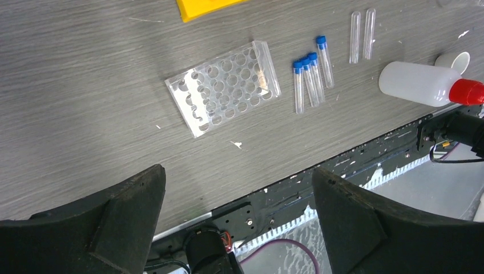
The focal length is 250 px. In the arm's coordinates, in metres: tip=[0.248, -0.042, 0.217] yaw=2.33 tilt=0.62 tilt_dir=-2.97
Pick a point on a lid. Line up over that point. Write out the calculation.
Lid: at (466, 94)
Spot straight below the gripper: (185, 101)
Error right in the picture ≈ 0.360 m
Error up in the picture ≈ 0.006 m
Picture right, in the arm's axes = (cos(yaw), sin(yaw)) = (cos(2.33), sin(2.33)) = (-0.688, 0.725)
Picture up, in the arm's axes = (-sin(yaw), cos(yaw)) = (-0.725, -0.688)
Move = error right · picture right + error up · picture up = 0.360 · (-0.688, 0.725) + 0.006 · (-0.725, -0.688) = (-0.252, 0.257) m
Target = tip + move = (0.248, -0.042) + (-0.252, 0.257) = (-0.004, 0.215) m
Distance to move = √((-0.252)² + 0.257²) = 0.360 m
Lined up to begin with (within 0.02 m)? 0.360 ≥ 0.02, so no
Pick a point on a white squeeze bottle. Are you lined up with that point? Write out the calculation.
White squeeze bottle: at (432, 85)
Spot straight below the gripper: (185, 101)
Error right in the picture ≈ 0.349 m
Error up in the picture ≈ 0.012 m
Picture right, in the arm's axes = (cos(yaw), sin(yaw)) = (cos(2.33), sin(2.33)) = (-0.688, 0.725)
Picture up, in the arm's axes = (-sin(yaw), cos(yaw)) = (-0.725, -0.688)
Move = error right · picture right + error up · picture up = 0.349 · (-0.688, 0.725) + 0.012 · (-0.725, -0.688) = (-0.249, 0.245) m
Target = tip + move = (0.248, -0.042) + (-0.249, 0.245) = (-0.001, 0.203) m
Distance to move = √((-0.249)² + 0.245²) = 0.349 m
Lined up (within 0.02 m)? 0.349 ≥ 0.02, so no
